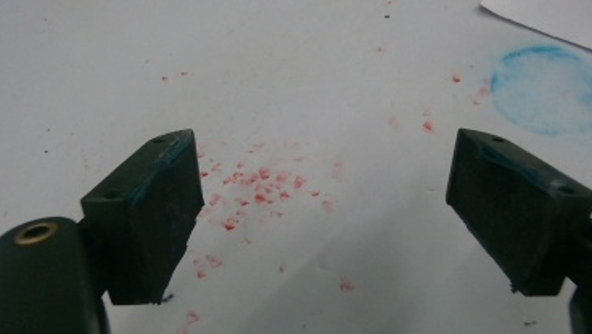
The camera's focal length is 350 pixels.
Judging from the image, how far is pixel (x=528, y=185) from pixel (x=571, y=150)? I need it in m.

0.078 metres

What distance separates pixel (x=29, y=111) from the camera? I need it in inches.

8.6 inches

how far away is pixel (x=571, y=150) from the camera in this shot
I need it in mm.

127 millimetres

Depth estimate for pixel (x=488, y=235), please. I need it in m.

0.086 metres

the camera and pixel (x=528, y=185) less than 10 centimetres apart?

yep

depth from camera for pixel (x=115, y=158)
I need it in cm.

18.0 centimetres

